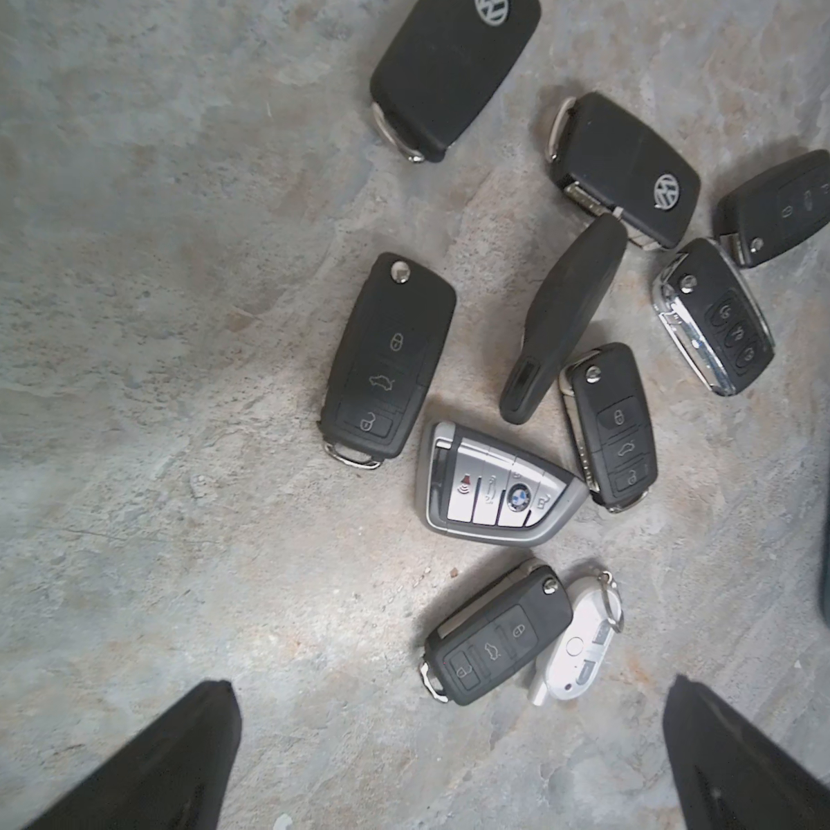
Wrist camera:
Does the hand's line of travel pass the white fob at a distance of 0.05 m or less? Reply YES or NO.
NO
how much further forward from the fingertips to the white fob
approx. 0.080 m
